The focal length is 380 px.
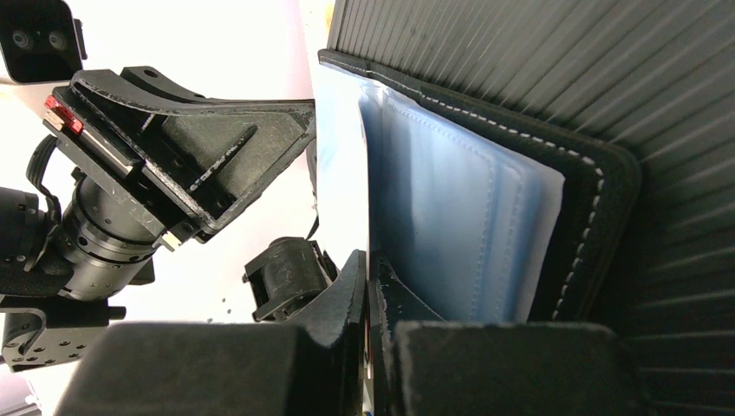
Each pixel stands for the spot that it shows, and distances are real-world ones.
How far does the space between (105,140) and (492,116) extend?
0.606 ft

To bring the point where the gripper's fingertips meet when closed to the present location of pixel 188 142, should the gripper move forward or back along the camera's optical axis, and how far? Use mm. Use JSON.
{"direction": "forward", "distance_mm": 44}

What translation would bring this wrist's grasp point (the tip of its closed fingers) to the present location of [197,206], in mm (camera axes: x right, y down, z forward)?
(-88, -21, 42)

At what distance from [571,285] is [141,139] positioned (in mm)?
200

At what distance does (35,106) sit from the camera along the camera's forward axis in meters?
0.192

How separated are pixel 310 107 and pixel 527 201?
132mm

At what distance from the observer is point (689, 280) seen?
6.6 centimetres

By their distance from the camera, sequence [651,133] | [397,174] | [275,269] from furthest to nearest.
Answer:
1. [275,269]
2. [397,174]
3. [651,133]

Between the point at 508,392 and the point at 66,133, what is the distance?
0.742 ft

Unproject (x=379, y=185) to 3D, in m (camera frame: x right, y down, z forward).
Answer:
(0.003, -0.010, 0.136)

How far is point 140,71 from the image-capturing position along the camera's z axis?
21.3 centimetres

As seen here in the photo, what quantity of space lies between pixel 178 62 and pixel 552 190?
643 mm

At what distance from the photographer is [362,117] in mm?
133

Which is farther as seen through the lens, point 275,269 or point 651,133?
point 275,269

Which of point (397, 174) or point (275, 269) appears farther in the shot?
point (275, 269)

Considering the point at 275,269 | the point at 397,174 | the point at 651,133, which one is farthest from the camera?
the point at 275,269

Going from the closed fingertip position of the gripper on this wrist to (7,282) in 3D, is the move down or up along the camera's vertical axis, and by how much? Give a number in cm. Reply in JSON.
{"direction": "down", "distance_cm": 2.2}

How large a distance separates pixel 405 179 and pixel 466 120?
29 millimetres

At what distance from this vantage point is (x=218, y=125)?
0.618ft

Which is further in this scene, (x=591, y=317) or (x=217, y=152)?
(x=217, y=152)

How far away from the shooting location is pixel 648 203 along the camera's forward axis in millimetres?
70

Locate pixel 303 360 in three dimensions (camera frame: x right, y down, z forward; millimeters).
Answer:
(-6, 14, 35)

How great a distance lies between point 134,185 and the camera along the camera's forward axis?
19.2 centimetres

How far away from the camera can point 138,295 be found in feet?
2.141

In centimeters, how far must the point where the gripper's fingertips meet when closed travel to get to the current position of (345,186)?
3.2

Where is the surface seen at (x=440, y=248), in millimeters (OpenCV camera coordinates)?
(20, 10, 109)

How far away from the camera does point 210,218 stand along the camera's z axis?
19.3cm
